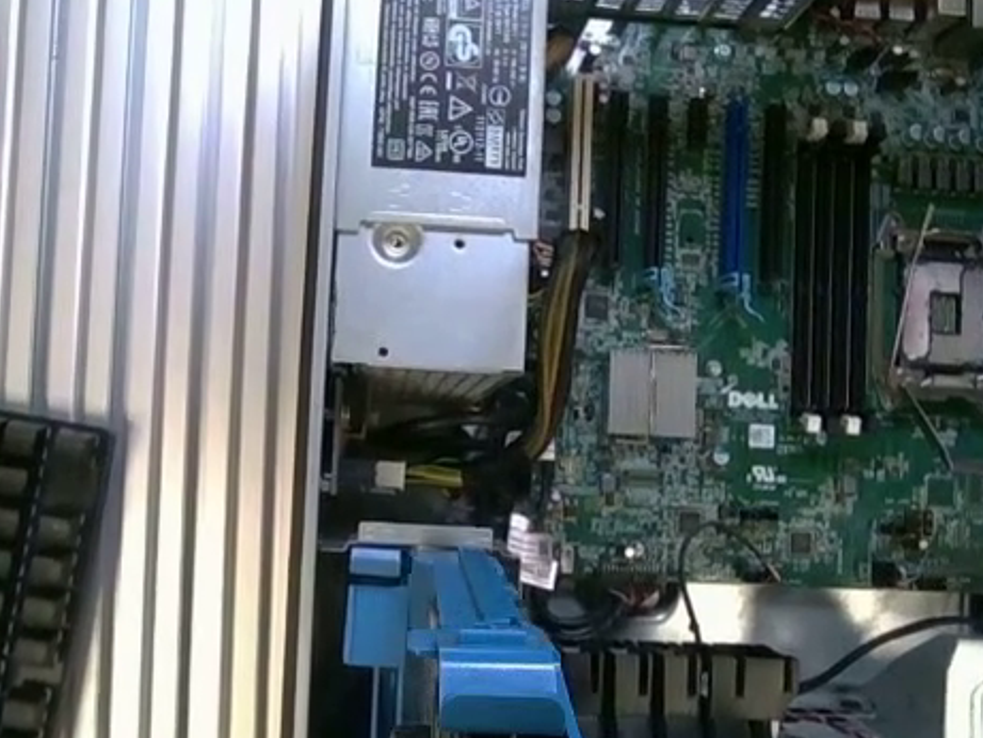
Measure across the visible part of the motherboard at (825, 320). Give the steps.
True size ≈ 28.9 cm
Opposite edges: (824, 584), (828, 19)
Size in the image = sqrt((828 - 824)^2 + (584 - 19)^2) = 565 px
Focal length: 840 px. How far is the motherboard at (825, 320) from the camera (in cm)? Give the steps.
Distance = focal length * true size / size in the image = 840 * 28.9 / 565 = 43.0 cm
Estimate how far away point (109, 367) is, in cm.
42.9
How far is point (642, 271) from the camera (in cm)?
41.5
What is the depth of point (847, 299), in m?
0.422
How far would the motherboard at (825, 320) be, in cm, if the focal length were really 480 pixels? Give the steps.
Distance = focal length * true size / size in the image = 480 * 28.9 / 565 = 24.6 cm
